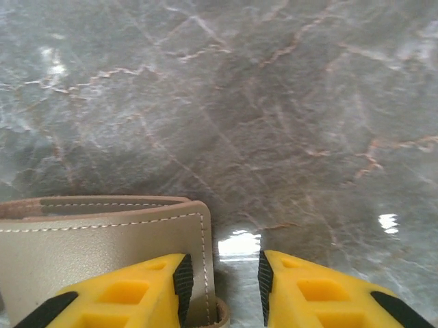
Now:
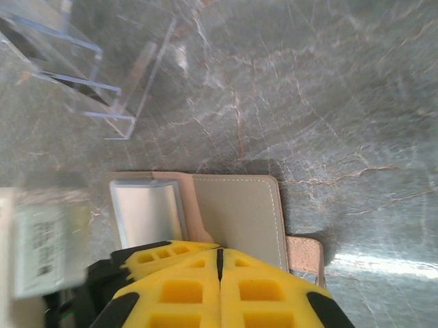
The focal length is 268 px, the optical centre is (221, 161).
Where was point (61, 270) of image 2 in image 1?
out of view
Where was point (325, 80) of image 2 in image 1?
[180, 114]
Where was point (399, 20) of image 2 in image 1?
[264, 24]
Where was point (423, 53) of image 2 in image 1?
[302, 72]
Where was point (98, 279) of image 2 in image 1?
moved
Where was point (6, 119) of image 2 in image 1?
out of view
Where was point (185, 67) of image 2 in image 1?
out of view
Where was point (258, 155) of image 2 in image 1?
hidden
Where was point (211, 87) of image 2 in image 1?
[12, 130]
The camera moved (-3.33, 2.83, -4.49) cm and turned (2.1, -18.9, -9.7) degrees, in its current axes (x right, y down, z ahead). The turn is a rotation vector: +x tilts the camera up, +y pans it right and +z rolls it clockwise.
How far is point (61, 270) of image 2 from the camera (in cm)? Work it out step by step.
Same point in image 1: out of view, so can't triangulate
Depth by eye ~ 10.5 cm
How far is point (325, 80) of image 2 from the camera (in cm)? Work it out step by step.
Same point in image 1: (180, 114)
Lens distortion: small
Without the rotation = (180, 114) rotated by (-2.1, 18.9, 9.7) degrees = (277, 125)
Parallax in x = 277 - 325 = -48 px
Pixels from centre = 277 - 221 = 56 px
Depth = (focal length * move right - pixels from centre * move ahead) / parallax = (268 * (-3.33) - 56 * (-4.49)) / (-48) = (-892.44 - (-251.44)) / (-48) = -641 / (-48) = 13.4 cm
